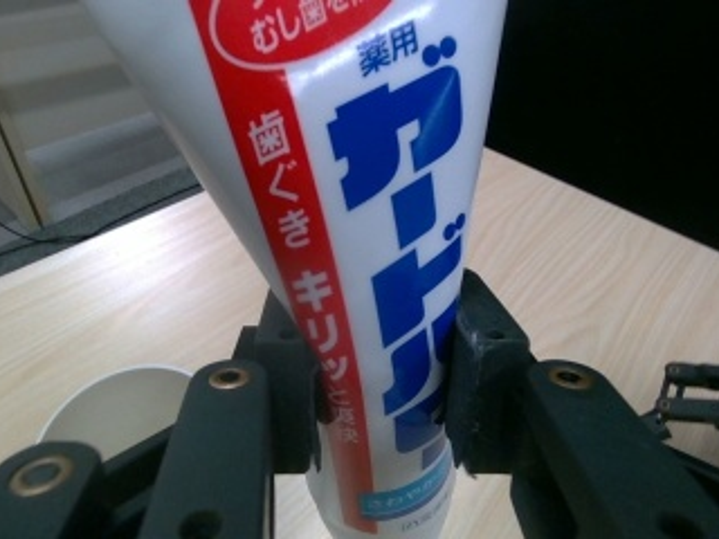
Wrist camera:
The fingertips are 20.4 centimetres off the table.
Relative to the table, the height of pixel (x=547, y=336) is 0.0 centimetres.
